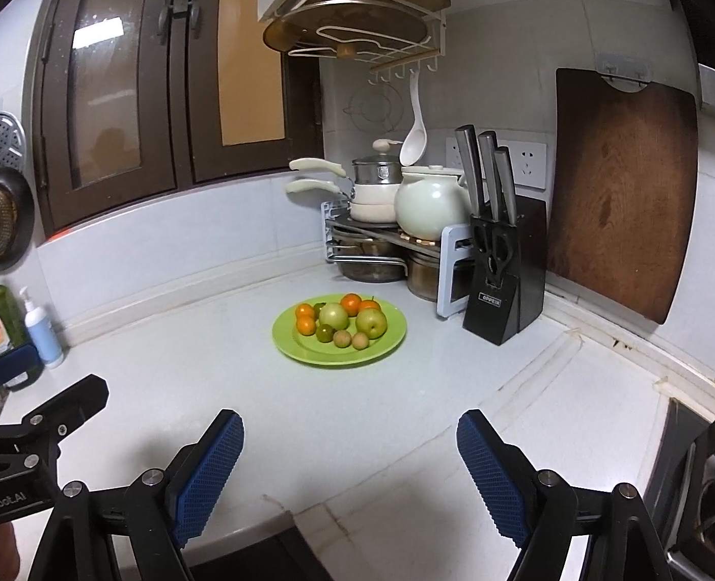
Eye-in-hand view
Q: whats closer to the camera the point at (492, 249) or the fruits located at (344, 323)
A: point at (492, 249)
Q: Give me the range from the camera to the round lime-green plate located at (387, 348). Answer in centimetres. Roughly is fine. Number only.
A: 45
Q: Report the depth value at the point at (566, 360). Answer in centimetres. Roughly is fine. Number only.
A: 42
